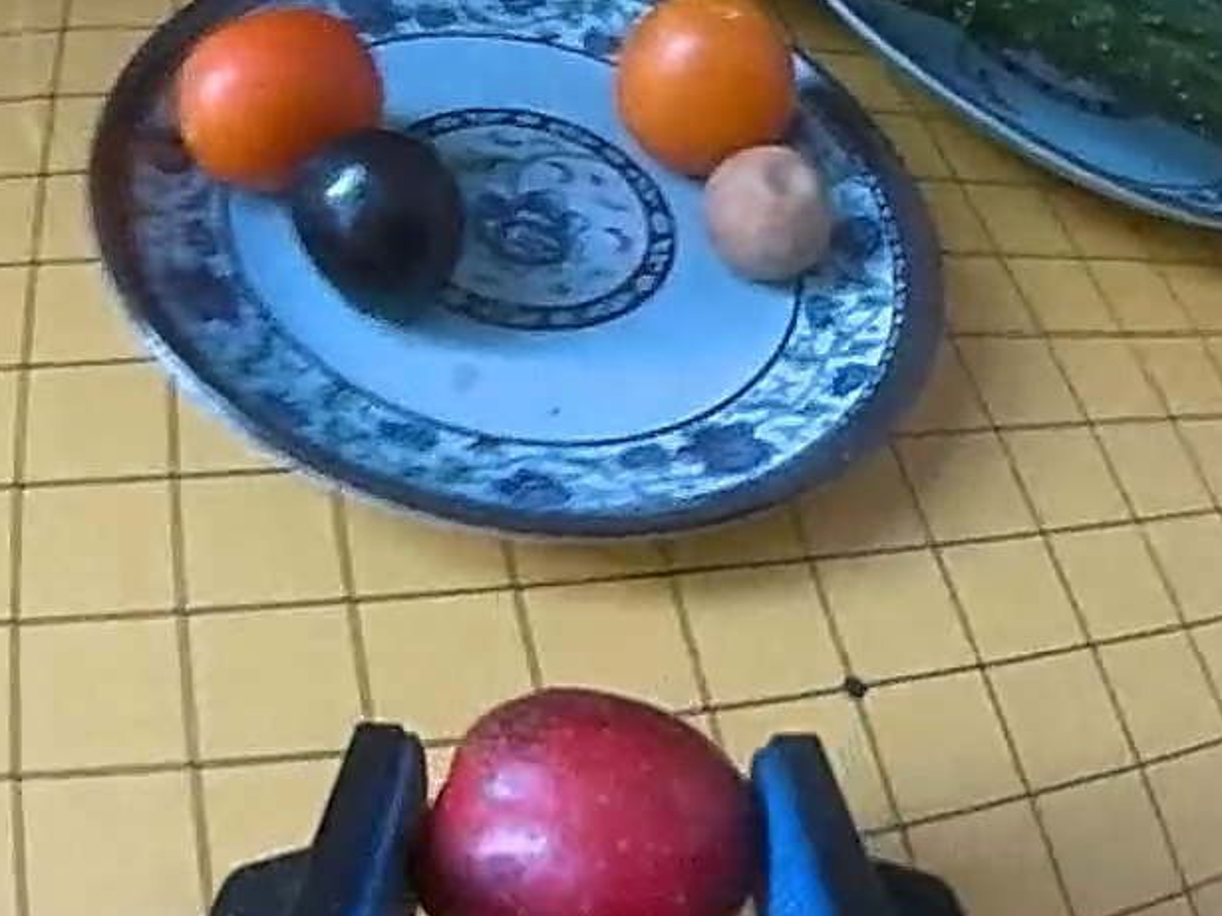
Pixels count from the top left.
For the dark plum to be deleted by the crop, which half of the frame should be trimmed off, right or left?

Left

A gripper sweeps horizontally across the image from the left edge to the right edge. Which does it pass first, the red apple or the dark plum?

The dark plum

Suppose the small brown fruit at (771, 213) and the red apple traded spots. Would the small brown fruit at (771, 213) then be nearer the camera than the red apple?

Yes

